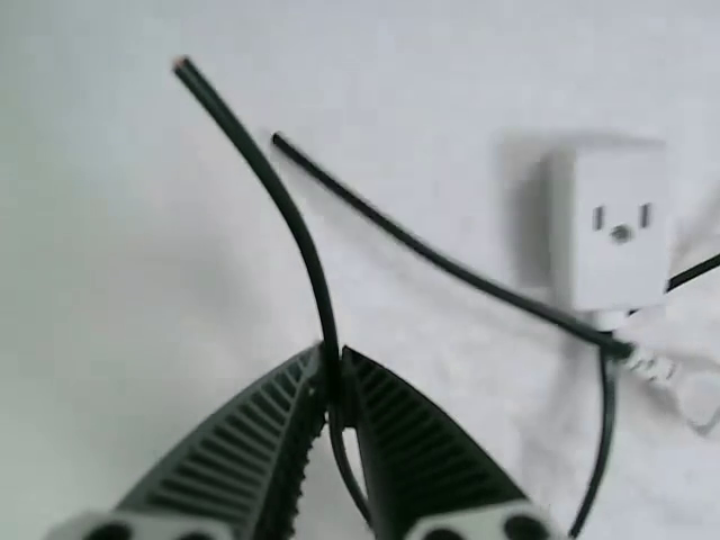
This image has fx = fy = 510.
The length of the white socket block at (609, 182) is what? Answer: 50 mm
